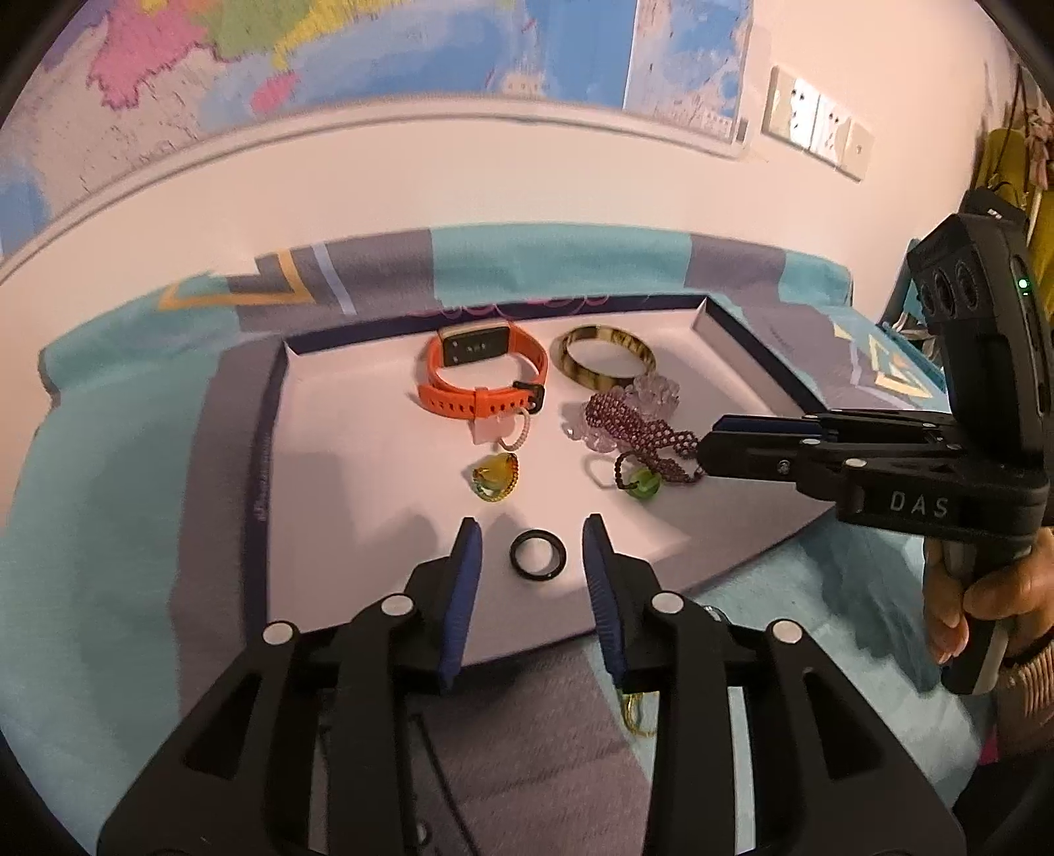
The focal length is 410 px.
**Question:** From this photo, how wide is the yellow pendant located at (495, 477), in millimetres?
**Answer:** 19 mm

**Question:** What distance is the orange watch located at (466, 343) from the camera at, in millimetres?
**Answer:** 225 mm

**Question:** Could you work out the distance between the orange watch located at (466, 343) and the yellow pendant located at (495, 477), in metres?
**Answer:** 0.090 m

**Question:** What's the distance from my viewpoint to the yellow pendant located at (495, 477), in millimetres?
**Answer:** 170 mm

